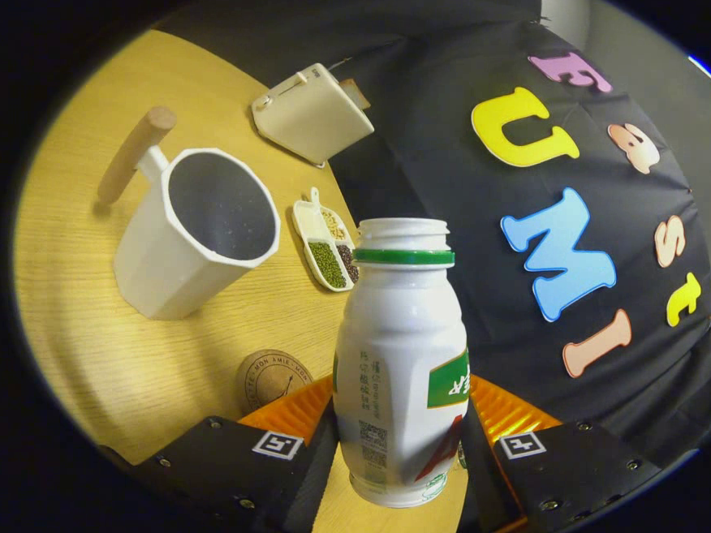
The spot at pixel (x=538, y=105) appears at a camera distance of 22 inches.
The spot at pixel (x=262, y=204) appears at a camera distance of 6 inches.
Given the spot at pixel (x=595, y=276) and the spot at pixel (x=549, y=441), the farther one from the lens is the spot at pixel (x=595, y=276).
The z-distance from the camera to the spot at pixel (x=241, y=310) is 9 inches.
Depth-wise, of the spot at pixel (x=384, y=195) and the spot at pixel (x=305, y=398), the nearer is the spot at pixel (x=305, y=398).
